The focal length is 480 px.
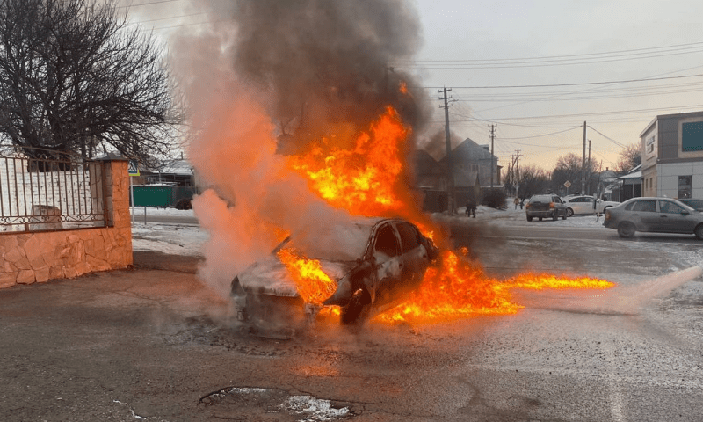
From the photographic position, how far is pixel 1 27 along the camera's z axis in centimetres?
1020

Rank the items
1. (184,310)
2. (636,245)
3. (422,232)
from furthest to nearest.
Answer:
(636,245)
(422,232)
(184,310)

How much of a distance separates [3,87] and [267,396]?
10058 mm

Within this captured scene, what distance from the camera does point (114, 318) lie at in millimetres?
6535

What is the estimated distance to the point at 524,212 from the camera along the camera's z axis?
122 ft

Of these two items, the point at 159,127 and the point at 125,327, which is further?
the point at 159,127

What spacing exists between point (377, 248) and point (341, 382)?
7.82 feet

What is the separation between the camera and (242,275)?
19.4 feet

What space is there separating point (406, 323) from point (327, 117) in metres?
6.00

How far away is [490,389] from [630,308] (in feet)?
14.2

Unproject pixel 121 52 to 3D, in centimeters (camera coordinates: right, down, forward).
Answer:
(-570, -393, 1202)

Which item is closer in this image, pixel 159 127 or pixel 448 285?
pixel 448 285

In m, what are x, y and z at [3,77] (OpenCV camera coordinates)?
(-7.46, -2.86, 10.41)

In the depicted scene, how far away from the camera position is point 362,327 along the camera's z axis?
19.2 feet

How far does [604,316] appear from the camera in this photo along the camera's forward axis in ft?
22.3

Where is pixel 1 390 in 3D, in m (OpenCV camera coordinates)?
(-2.96, 1.52, 4.09)

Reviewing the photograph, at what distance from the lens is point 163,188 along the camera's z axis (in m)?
38.3

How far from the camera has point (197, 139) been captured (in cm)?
966

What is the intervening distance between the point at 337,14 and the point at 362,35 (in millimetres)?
729

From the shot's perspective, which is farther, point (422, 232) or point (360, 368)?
point (422, 232)

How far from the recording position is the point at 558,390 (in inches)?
165

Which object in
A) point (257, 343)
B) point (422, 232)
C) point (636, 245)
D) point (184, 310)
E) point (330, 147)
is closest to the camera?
point (257, 343)

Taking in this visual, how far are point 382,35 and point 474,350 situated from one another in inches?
313
